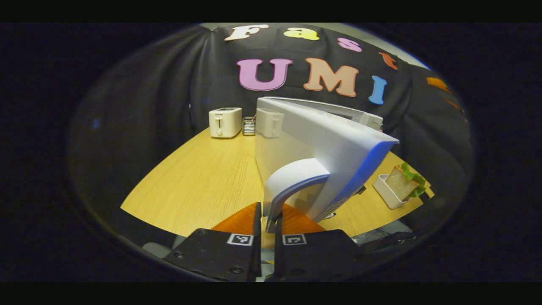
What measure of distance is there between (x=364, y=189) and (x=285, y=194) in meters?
0.384

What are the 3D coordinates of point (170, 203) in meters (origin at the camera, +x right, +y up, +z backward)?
(-0.236, -0.129, -0.234)

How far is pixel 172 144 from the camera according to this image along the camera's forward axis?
67.5 centimetres

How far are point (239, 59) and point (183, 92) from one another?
1.353 feet

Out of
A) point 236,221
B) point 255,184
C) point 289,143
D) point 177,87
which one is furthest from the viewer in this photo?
point 177,87

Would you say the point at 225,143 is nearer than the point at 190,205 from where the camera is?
No

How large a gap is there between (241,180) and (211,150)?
0.232m

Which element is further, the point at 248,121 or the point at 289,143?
the point at 248,121

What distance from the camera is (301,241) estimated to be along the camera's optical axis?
0.207ft

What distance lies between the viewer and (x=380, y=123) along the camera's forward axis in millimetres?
353

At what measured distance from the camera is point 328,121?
0.089 metres

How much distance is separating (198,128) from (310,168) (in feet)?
3.161

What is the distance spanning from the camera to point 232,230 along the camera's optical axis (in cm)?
7.7

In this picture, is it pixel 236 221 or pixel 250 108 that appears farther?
pixel 250 108

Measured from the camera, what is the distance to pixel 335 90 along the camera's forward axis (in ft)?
2.202

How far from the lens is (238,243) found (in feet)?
0.199

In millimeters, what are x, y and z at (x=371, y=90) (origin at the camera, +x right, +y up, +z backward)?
(667, 491, -607)

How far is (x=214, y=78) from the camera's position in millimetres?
651

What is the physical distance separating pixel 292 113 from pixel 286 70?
0.707 metres

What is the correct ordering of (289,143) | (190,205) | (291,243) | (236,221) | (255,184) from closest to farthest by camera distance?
(291,243), (236,221), (289,143), (190,205), (255,184)

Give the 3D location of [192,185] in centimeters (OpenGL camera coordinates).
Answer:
(-20.7, -9.0, -30.8)

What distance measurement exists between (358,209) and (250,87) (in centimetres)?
82.8

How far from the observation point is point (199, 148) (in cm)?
50.1
